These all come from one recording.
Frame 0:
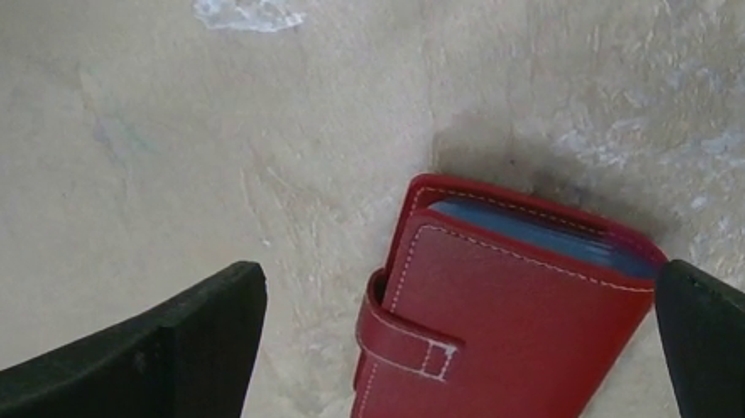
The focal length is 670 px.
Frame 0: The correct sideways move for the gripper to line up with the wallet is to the right.
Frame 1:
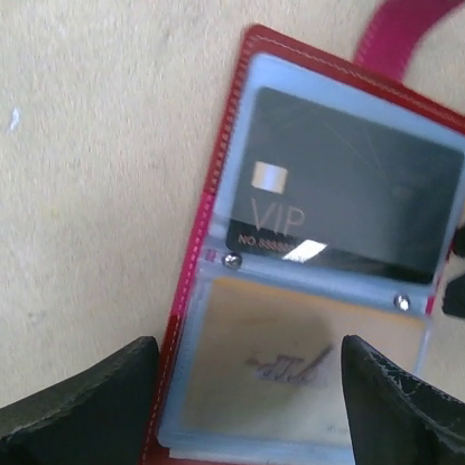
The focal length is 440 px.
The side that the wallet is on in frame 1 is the right.
